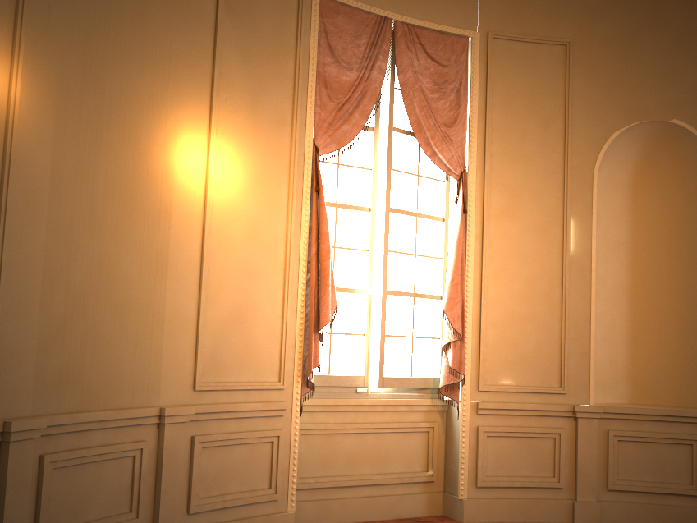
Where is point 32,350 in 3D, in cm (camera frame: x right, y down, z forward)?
(-144, 41, 336)

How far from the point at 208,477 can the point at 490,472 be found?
220cm

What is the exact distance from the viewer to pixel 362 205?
550 centimetres

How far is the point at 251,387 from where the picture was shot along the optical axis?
459 centimetres

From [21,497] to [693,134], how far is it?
17.1ft

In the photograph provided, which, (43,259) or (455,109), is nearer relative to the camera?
(43,259)

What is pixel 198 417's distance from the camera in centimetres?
429

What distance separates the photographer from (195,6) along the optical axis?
4440 mm

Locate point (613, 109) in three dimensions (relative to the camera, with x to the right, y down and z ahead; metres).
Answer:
(2.11, -1.21, 5.77)

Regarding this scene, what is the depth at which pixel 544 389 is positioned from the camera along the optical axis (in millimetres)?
5507

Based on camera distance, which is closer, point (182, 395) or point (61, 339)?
point (61, 339)

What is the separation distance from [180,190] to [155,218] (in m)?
0.25

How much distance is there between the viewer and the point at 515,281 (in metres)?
5.60

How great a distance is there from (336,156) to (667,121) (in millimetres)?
2635

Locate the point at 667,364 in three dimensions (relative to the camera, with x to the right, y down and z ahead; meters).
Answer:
(2.61, 0.85, 5.85)

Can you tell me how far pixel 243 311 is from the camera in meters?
4.61

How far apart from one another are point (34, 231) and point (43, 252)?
0.35 feet

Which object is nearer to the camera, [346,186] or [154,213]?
[154,213]

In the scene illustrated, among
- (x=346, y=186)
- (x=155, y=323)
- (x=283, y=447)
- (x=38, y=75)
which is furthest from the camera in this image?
(x=346, y=186)

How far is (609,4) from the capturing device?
19.3 feet

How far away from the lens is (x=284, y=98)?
4.94 meters

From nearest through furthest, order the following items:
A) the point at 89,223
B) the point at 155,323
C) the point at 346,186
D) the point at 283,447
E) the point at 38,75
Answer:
the point at 38,75, the point at 89,223, the point at 155,323, the point at 283,447, the point at 346,186

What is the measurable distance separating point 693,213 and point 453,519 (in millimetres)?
3110
